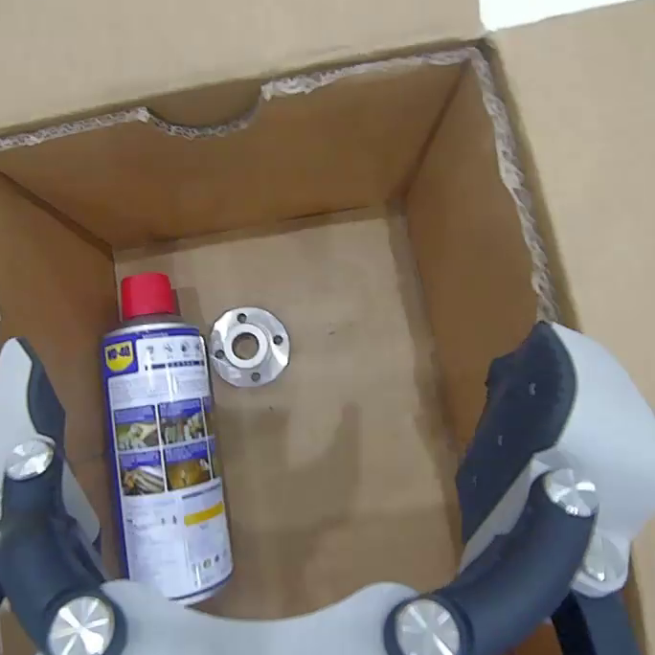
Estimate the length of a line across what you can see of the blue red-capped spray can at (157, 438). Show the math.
Actual size: about 5.8 cm
Edges: (110, 444), (211, 432)
Size in pixels = sqrt((211 - 110)^2 + (444 - 432)^2) = 102 px
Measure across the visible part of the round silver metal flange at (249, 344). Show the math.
Actual size: about 5.5 cm
Edges: (244, 308), (255, 386)
Size in pixels = sqrt((255 - 244)^2 + (386 - 308)^2) = 79 px
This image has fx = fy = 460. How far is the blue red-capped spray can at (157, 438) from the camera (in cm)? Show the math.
Depth = focal length * actual size / size in pixels = 460 * 5.8 / 102 = 26.2 cm
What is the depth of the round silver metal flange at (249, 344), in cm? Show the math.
Depth = focal length * actual size / size in pixels = 460 * 5.5 / 79 = 32.0 cm
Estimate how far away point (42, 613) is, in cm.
6.4
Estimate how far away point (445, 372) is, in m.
0.300
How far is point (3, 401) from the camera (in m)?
0.095
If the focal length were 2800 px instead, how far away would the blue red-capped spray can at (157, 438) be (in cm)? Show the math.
Depth = focal length * actual size / size in pixels = 2800 * 5.8 / 102 = 159.2 cm
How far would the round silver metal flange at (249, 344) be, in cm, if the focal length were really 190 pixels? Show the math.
Depth = focal length * actual size / size in pixels = 190 * 5.5 / 79 = 13.2 cm
